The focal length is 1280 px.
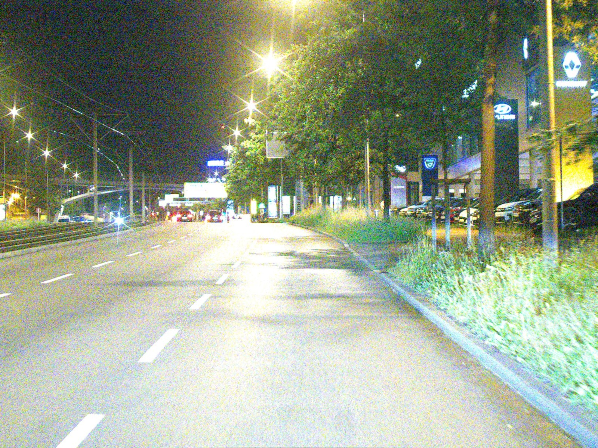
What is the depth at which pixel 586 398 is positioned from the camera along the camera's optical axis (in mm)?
8837

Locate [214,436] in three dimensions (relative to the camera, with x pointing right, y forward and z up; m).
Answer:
(-0.54, 8.26, -1.36)

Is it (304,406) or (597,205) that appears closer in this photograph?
(304,406)

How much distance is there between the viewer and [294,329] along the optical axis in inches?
591

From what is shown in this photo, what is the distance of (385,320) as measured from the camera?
1626 cm

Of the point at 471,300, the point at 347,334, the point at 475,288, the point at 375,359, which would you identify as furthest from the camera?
the point at 475,288

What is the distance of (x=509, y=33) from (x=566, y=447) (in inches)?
567

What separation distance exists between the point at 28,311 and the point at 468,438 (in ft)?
32.5

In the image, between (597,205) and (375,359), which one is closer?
(375,359)

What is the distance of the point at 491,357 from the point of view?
12.1 metres

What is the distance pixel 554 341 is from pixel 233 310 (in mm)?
6768

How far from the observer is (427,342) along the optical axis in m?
13.8

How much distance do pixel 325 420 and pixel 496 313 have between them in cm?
540

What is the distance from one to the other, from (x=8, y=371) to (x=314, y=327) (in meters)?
4.82

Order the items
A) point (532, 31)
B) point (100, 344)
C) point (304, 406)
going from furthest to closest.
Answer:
point (532, 31), point (100, 344), point (304, 406)

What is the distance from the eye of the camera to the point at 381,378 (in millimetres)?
10990

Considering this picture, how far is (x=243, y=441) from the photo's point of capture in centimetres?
807

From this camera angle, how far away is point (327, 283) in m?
23.8

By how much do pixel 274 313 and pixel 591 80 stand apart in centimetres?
3105

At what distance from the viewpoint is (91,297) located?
64.4 ft

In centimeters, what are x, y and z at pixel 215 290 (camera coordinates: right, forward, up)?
(-140, 2162, -111)

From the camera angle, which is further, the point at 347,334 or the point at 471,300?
the point at 471,300

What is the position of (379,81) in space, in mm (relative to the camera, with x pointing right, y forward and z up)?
(2712, 43312, 4779)
